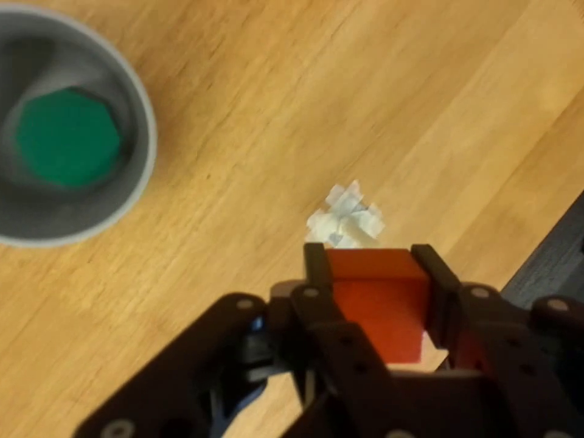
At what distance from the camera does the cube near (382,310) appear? 0.143 m
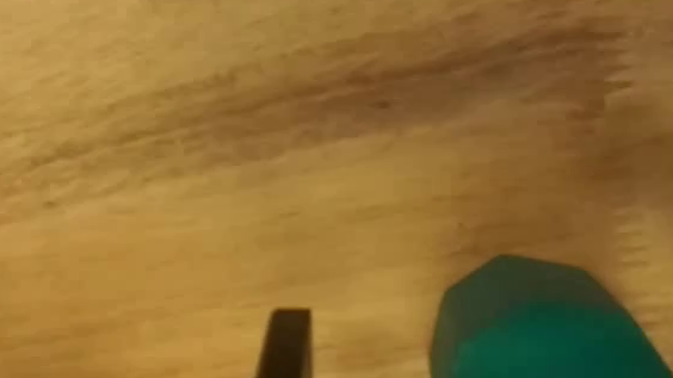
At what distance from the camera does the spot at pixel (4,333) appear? 0.185 m
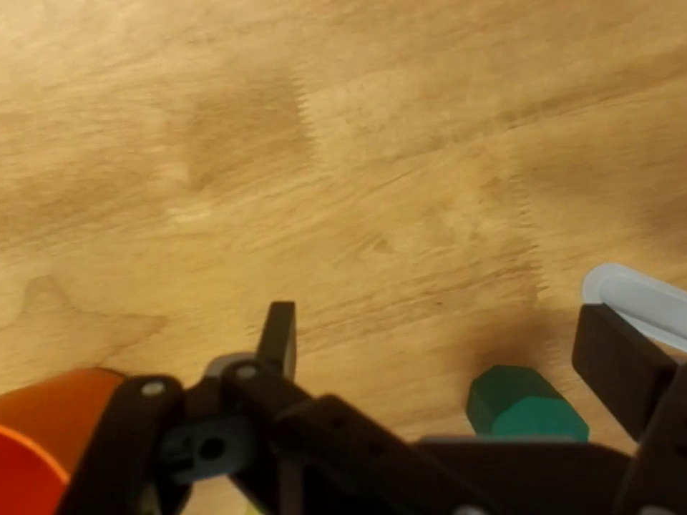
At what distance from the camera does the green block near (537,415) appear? 0.200 m
